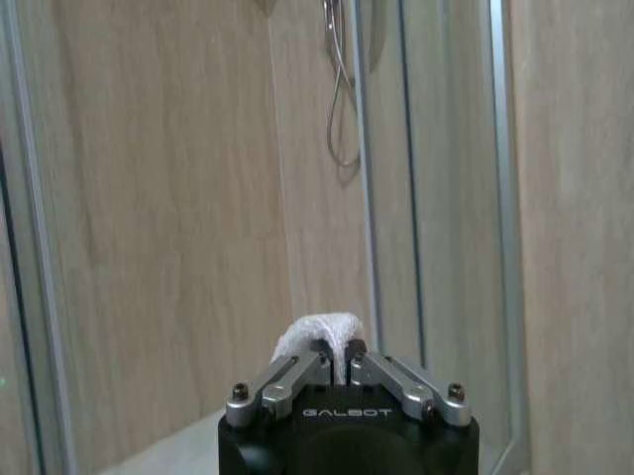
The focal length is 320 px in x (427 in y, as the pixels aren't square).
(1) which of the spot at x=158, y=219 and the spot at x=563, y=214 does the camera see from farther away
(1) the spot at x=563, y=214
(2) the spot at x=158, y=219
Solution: 2
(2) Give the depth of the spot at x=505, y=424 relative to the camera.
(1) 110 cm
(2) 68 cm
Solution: 2
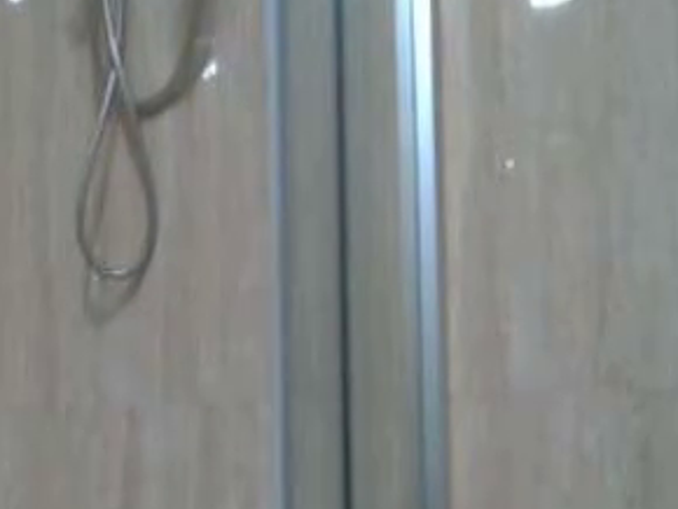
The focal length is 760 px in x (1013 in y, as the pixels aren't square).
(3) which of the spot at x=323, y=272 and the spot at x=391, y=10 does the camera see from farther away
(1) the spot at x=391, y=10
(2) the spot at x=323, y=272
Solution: 1
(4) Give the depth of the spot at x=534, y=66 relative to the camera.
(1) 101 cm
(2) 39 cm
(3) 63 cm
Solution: 1
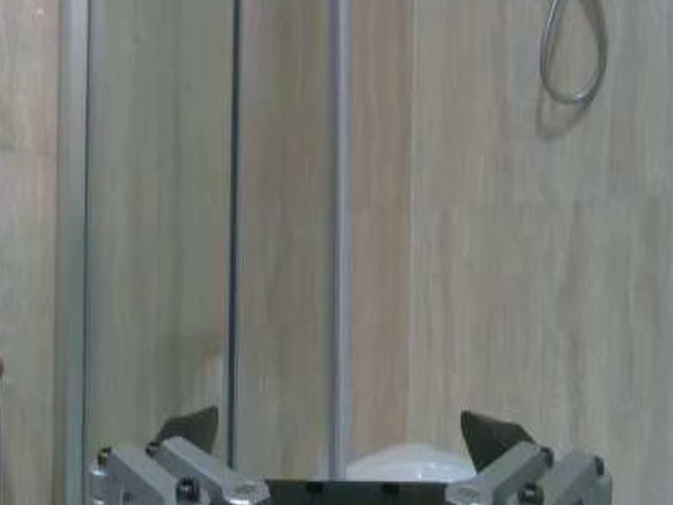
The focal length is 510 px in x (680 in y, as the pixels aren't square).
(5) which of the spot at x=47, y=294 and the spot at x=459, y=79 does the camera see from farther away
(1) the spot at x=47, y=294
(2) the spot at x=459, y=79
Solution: 2
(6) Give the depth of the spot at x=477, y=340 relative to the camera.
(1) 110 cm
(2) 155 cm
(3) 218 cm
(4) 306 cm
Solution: 1
